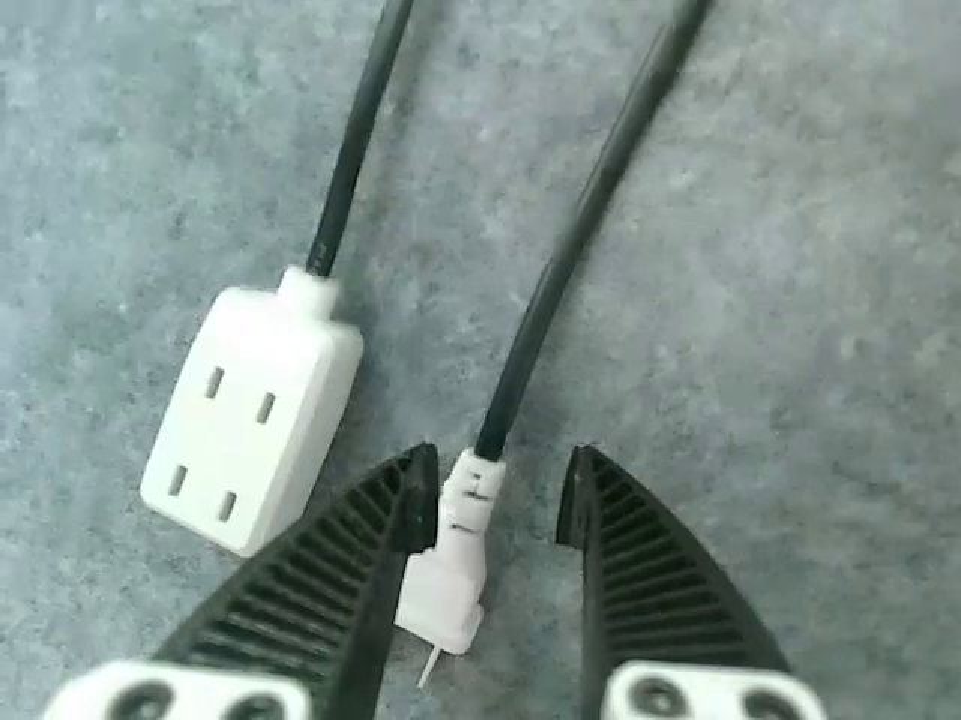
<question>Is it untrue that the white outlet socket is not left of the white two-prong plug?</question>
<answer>yes</answer>
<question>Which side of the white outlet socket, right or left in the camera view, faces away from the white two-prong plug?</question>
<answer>left</answer>
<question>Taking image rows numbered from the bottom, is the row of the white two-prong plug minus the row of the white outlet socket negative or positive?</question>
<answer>negative</answer>
